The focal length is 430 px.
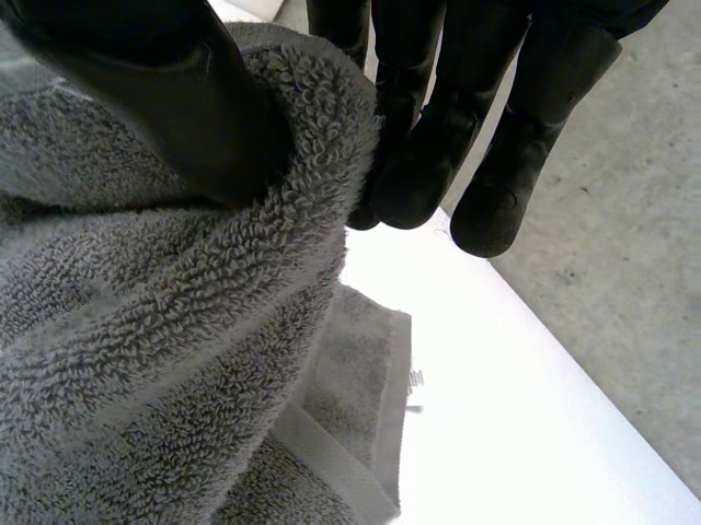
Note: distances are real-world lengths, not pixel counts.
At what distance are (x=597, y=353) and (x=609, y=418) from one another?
85mm

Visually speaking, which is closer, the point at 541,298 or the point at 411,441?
the point at 411,441

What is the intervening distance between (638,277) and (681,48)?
0.28m

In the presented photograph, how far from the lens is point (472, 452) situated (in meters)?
0.38

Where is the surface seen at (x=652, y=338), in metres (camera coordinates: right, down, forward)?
(0.393, 0.103, 0.550)

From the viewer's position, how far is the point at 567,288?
60.7 centimetres

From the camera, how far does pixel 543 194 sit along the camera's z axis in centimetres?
61.9

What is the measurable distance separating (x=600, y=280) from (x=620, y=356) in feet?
0.34

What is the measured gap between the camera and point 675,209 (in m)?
0.53

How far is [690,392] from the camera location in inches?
20.80

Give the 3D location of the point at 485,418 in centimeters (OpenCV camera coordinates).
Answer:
(13.7, 15.7, 42.2)

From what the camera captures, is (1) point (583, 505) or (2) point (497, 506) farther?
(1) point (583, 505)

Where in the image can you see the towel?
(164, 328)

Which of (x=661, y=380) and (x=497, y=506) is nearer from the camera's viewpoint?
(x=497, y=506)

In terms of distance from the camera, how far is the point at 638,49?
541 mm

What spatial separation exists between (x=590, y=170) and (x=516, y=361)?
282mm

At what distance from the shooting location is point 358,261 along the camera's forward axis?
0.49 m

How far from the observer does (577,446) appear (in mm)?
466
